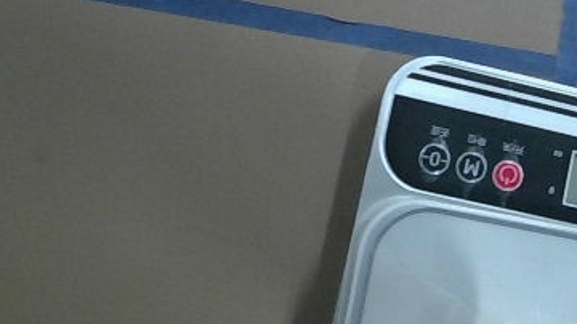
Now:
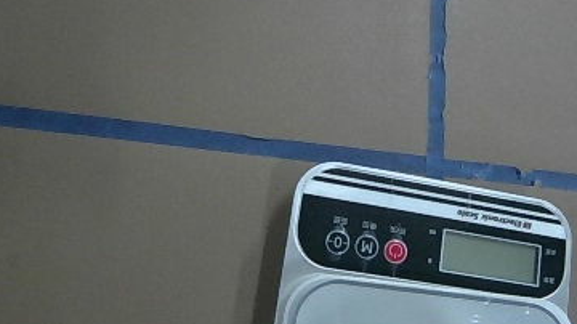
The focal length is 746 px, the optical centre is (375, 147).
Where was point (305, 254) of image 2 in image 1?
[392, 171]
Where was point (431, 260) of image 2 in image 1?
[554, 190]
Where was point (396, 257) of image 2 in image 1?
[508, 183]
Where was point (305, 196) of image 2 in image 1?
[397, 98]
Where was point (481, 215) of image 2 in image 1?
out of view
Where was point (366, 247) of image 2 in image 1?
[470, 168]
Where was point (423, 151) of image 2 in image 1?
[553, 49]
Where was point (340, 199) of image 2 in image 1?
[442, 104]
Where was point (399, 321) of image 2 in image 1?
[506, 264]
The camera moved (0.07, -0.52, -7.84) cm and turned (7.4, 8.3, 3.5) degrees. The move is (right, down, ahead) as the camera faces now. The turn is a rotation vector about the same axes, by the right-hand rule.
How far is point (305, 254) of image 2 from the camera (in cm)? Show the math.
Same point in image 1: (392, 171)
Lens distortion: small
With the camera's turn undone = (392, 171) rotated by (-7.4, -8.3, -3.5) degrees = (287, 271)
Parallax in x = 287 - 305 = -18 px
Pixels from centre = 287 - 375 = -88 px
Depth = (focal length · move right - pixels from centre · move ahead) / parallax = (746 · 0.07 - (-88) · (-7.84)) / (-18) = (52.22 - 689.92) / (-18) = -637.7 / (-18) = 35.4 cm
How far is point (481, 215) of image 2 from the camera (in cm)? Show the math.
Same point in image 1: out of view, so can't triangulate
Estimated depth ≈ 37.9 cm
